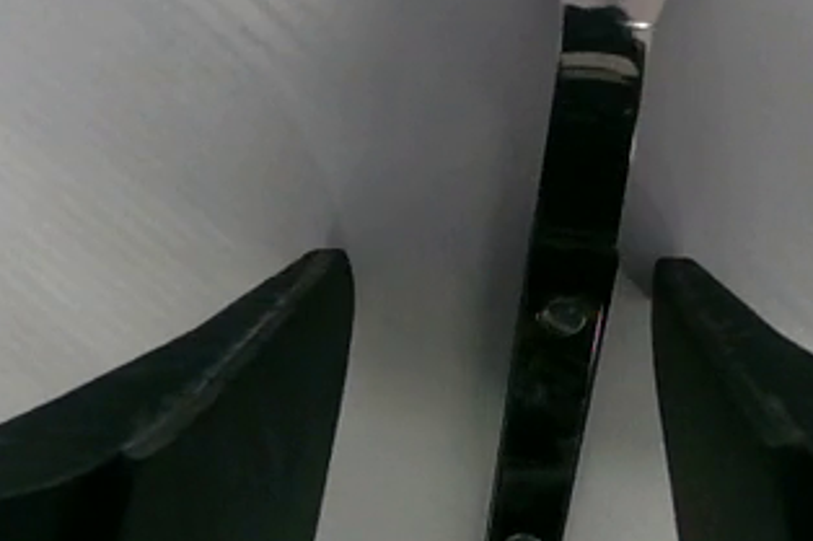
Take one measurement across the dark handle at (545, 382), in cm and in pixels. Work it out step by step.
Physical size ≈ 1.2 cm
Endpoints: (510, 377), (591, 390)
Size in the image = √((591 − 510)² + (390 − 377)²) = 82 px
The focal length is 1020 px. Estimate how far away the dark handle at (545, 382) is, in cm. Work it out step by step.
Depth = focal length × physical size / size in the image = 1020 × 1.2 / 82 = 14.9 cm
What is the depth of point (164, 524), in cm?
8.0
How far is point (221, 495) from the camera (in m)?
0.09
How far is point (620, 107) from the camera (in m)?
0.13
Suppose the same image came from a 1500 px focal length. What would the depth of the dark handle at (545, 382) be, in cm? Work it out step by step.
Depth = focal length × physical size / size in the image = 1500 × 1.2 / 82 = 22.0 cm
